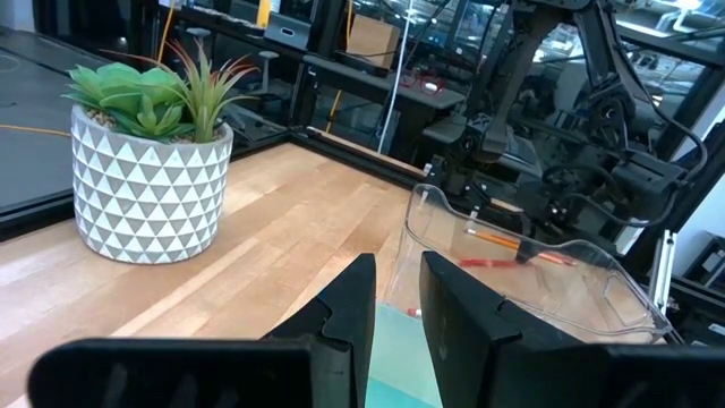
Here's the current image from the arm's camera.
**Who is nearer to the camera, the point at column 134, row 203 or the point at column 412, row 287?**
the point at column 134, row 203

**Can you estimate how far the point at column 51, row 314 is from the point at column 651, row 294? Roughly is fine. Write numbers in words.**
seventy-seven centimetres

**Range to the point at column 651, row 294? Roughly is fine. Write numbers in words.**
fifty-nine centimetres

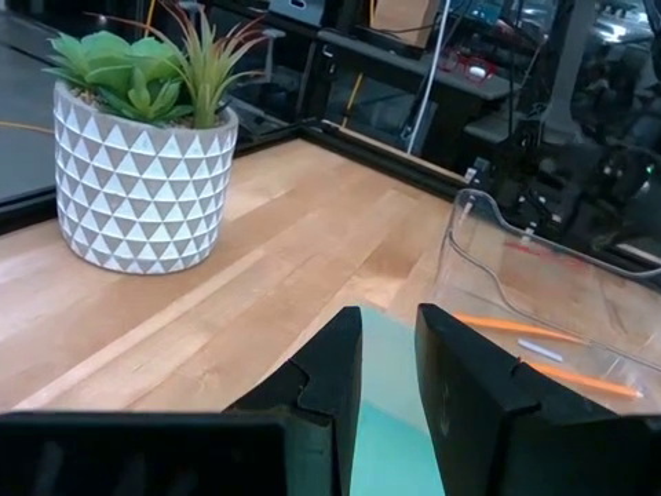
**Who is nearer to the camera, the point at column 529, row 214 or the point at column 172, row 185?**
the point at column 172, row 185

**Can you estimate how far the point at column 384, row 36 is from the point at column 172, row 185? Roughly is fine. Write numbers in words.**
ninety-eight centimetres

**Range to the point at column 427, row 291? Roughly is fine. Write numbers in words.**
forty-six centimetres

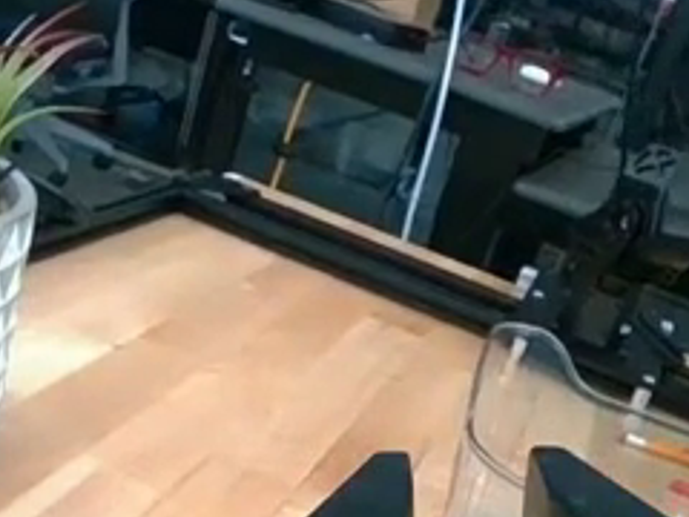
**Who is nearer to the camera, the point at column 348, row 10 or the point at column 388, row 403?**
the point at column 388, row 403

**Can you estimate how far the point at column 44, row 271 is from the point at column 653, row 199? Roughly is fine. Write numbers in words.**
forty-one centimetres

**Range to the point at column 503, row 99? Roughly is fine. Write numbers in words.**
one hundred six centimetres

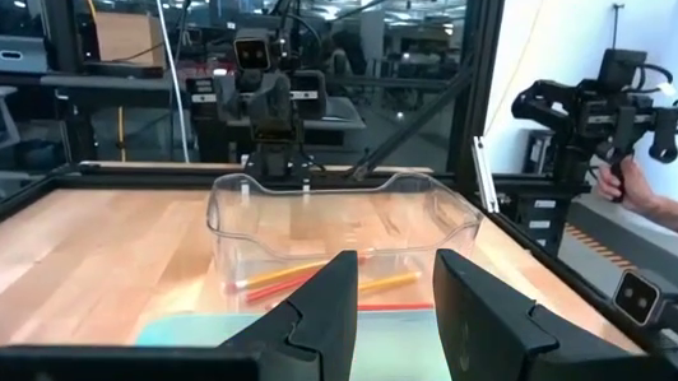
**Who is nearer to the camera, the point at column 514, row 147 or the point at column 405, row 320?**
the point at column 405, row 320

**Can you estimate how far the point at column 152, row 358 is from the point at column 52, row 177? Roughly is fine. Write numbers in words.**
eighty centimetres

**Range to the point at column 490, row 33? Roughly is fine. Write numbers in words.**
sixty-nine centimetres

